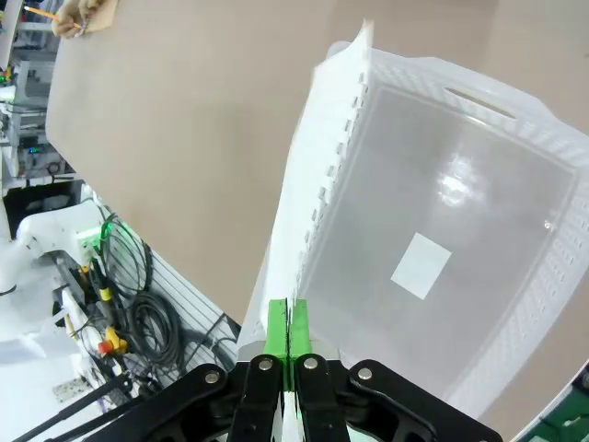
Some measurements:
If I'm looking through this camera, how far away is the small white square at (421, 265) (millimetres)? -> ~275 millimetres
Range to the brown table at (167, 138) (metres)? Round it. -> ~0.43 metres
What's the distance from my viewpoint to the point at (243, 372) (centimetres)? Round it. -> ~10 centimetres
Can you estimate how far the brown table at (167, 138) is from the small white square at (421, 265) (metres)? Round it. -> ~0.36 metres
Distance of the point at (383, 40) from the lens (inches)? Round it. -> ~10 inches
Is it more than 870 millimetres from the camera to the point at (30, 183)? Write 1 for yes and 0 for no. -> 1
